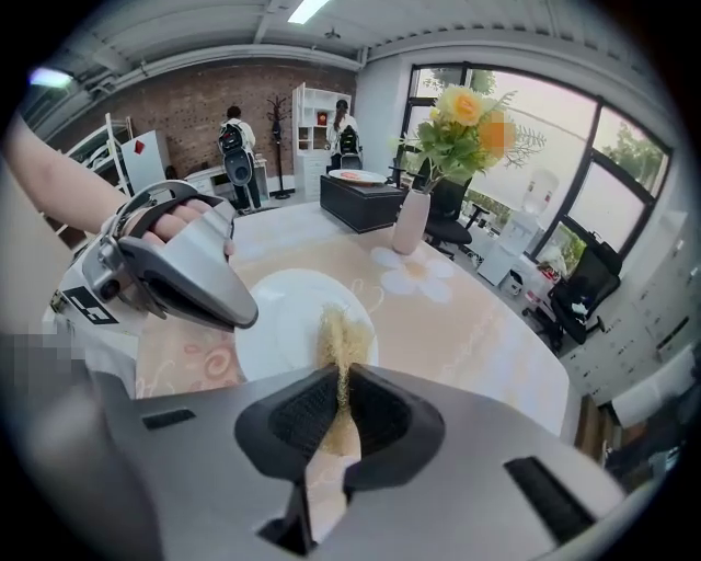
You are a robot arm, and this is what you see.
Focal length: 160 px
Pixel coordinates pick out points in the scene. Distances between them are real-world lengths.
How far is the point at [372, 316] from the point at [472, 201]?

259.0 cm

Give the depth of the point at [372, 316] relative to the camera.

22.3 cm

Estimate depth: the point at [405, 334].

20.6 cm

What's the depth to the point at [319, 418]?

7.5 cm

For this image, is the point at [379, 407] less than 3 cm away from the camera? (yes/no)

no

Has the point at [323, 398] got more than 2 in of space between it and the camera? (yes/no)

yes

